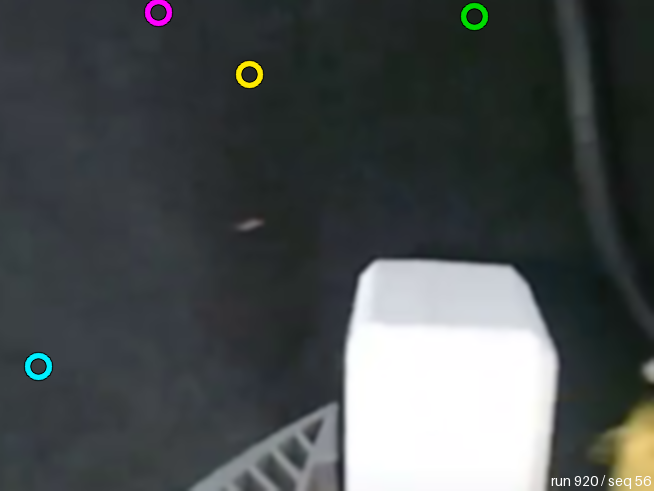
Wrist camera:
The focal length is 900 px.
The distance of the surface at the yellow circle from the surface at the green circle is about 2.7 cm.
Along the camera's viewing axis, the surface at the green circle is 10.2 cm out.
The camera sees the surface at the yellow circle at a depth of 10.8 cm.
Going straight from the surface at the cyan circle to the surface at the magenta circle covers 4.9 cm.
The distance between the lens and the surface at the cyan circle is 12.2 cm.
